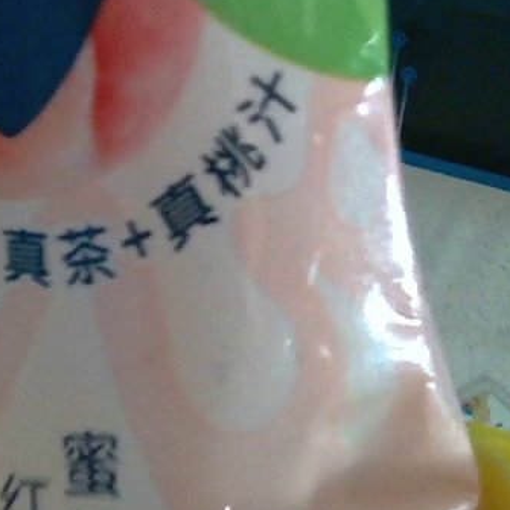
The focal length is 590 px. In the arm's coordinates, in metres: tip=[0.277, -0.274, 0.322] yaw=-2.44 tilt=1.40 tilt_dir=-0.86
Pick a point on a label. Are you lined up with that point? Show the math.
Label: pixel (174, 253)
Where the gripper would land if it went straight down: (181, 452)
Error right in the image ≈ 0.002 m
Error up in the image ≈ -0.002 m
Image right, in the arm's axes = (cos(yaw), sin(yaw)) = (cos(-2.44), sin(-2.44)) = (-0.764, -0.645)
Image up, in the arm's axes = (-sin(yaw), cos(yaw)) = (0.645, -0.764)
Move = error right × image right + error up × image up = 0.002 × (-0.764, -0.645) + (-0.002) × (0.645, -0.764) = (-0.003, 0.000) m
Target = tip + move = (0.277, -0.274) + (-0.003, 0.000) = (0.274, -0.274) m
Distance to move = √((-0.003)² + 0.000²) = 0.003 m
Lined up (within 0.02 m)? 0.003 < 0.02, so yes
